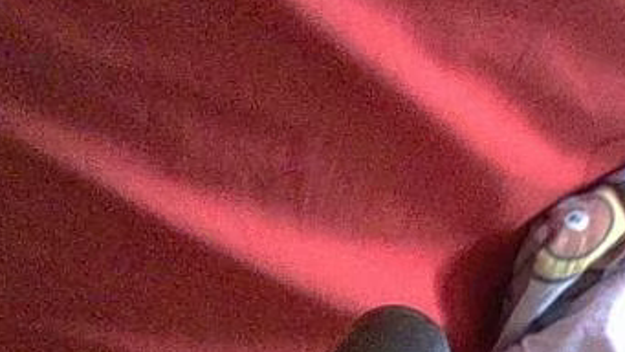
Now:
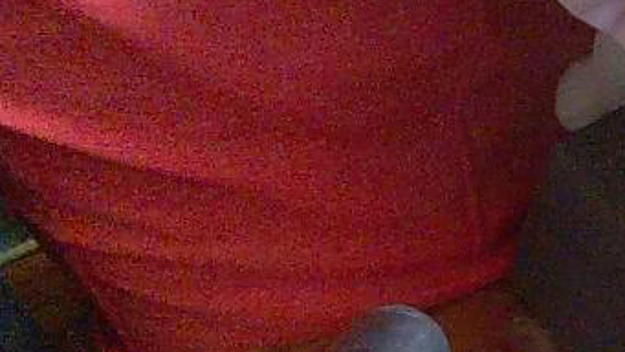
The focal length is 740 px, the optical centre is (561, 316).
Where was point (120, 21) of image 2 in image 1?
out of view
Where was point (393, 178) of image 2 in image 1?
out of view
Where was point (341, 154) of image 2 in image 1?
out of view
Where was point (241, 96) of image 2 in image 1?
out of view
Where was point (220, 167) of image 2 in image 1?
out of view
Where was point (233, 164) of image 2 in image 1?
out of view
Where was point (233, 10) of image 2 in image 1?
out of view
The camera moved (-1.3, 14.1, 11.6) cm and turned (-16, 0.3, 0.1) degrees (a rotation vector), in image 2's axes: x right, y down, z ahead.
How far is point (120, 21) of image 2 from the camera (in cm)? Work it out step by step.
In image 1: out of view, so can't triangulate
Depth by eye ≈ 32.3 cm
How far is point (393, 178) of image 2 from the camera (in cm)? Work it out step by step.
In image 1: out of view, so can't triangulate
Depth by eye ≈ 50.1 cm
